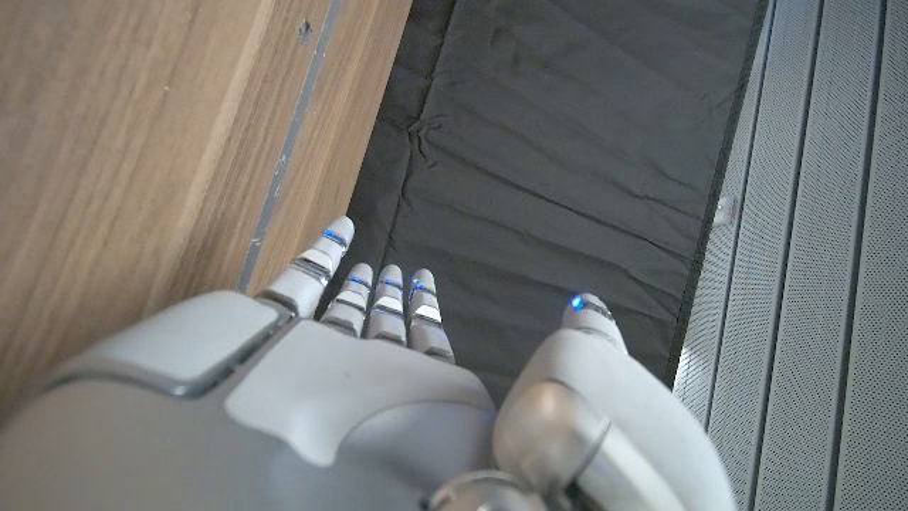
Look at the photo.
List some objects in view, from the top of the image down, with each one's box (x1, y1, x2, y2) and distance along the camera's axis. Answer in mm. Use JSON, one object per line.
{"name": "black fabric sheet", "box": [338, 0, 759, 400], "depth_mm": 709}
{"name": "gray perforated metal panel", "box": [708, 0, 820, 508], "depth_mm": 1259}
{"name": "brown wooden panel", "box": [250, 0, 411, 291], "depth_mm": 348}
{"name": "gray perforated metal panel", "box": [672, 3, 775, 424], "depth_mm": 1460}

